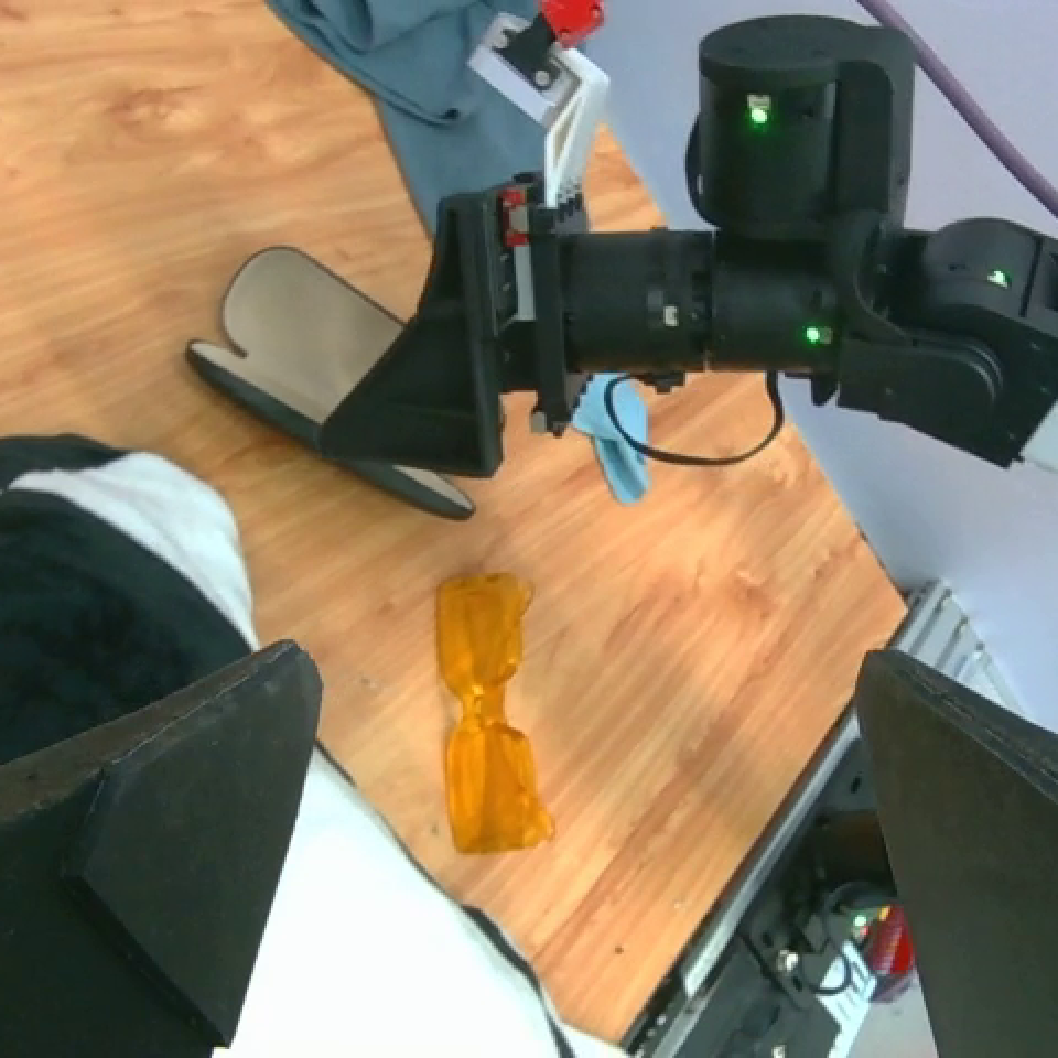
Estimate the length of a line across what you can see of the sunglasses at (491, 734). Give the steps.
Physical size ≈ 14.6 cm
Endpoints: (475, 576), (504, 855)
Size in pixels = √((504 - 475)² + (855 - 576)²) = 281 px
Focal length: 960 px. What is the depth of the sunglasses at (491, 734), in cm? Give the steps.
Distance = focal length × physical size / size in pixels = 960 × 14.6 / 281 = 49.9 cm
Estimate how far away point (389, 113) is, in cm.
60.2
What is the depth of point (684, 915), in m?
0.557
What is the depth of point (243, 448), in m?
0.477
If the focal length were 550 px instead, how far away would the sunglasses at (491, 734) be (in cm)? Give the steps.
Distance = focal length × physical size / size in pixels = 550 × 14.6 / 281 = 28.6 cm
